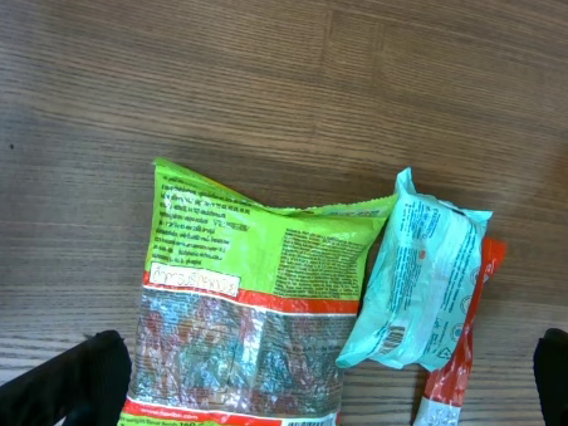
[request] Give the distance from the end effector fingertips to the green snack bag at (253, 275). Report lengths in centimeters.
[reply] Distance is 14.2 centimeters.
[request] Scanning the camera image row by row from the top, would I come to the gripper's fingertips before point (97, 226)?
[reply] No.
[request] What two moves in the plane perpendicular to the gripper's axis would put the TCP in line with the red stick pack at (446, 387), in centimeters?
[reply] The in-plane displacement from the gripper axis to the red stick pack at (446, 387) amounts to 7.8 centimeters to the right and 16.4 centimeters down.
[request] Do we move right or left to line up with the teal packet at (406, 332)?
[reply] I'm going with right.
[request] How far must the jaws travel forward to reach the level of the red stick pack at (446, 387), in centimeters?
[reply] 12.9 centimeters from the fingertips.
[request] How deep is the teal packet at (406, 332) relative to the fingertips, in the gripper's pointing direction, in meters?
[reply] I'd say 0.119 meters.
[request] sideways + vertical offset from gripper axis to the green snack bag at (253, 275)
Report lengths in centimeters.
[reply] Go 4.5 centimeters to the left and 6.3 centimeters down.
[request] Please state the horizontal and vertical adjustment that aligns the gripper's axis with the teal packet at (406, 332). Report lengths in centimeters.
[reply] The sideways and vertical offset from the gripper's axis to the teal packet at (406, 332) is 4.4 centimeters to the right and 10.5 centimeters down.
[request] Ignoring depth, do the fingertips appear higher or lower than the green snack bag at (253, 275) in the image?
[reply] In the image, the fingertips appear lower than the green snack bag at (253, 275).
